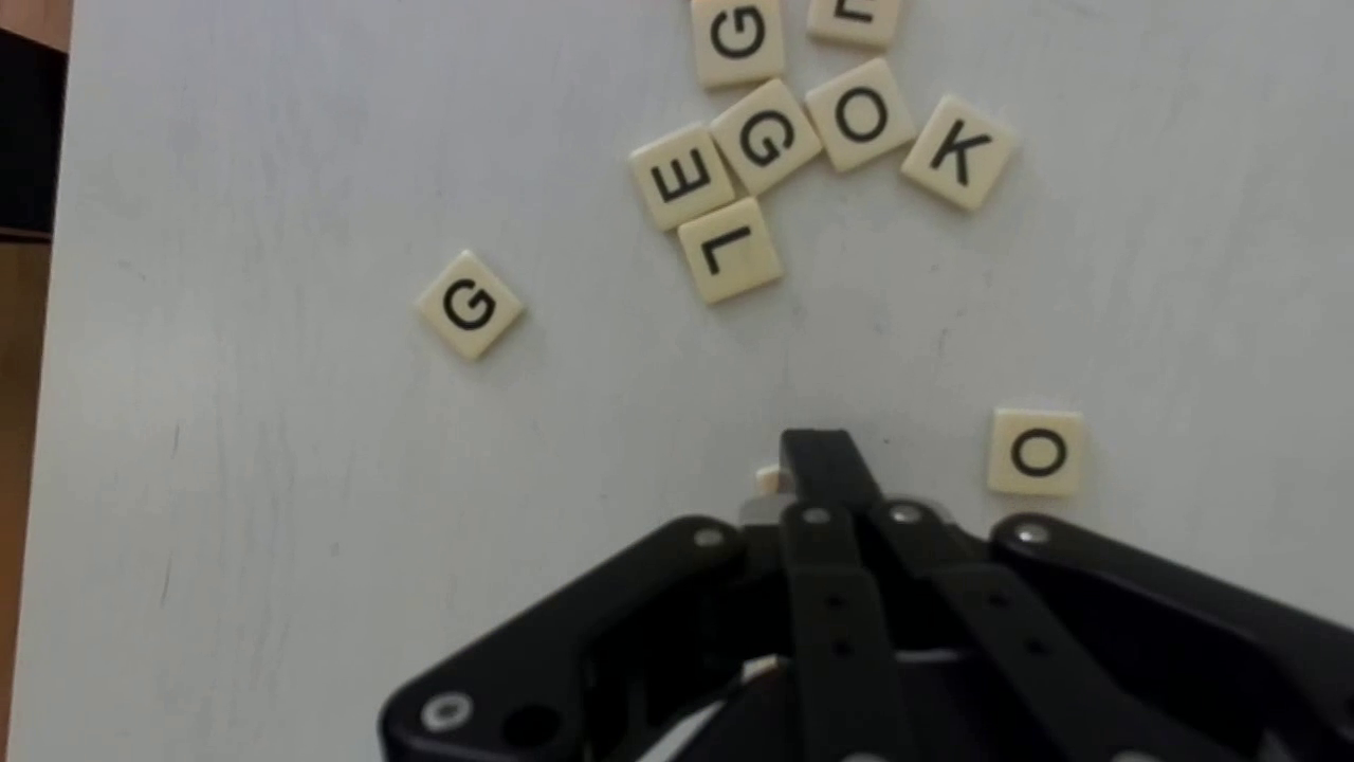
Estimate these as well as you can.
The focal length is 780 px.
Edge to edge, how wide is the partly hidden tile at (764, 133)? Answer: 0.7in.
